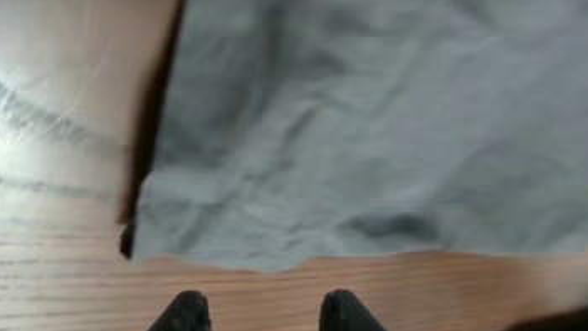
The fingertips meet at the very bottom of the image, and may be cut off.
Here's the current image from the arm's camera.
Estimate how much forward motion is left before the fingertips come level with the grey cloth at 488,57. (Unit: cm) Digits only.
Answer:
11.7
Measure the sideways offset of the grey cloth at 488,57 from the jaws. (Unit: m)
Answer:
right 0.081
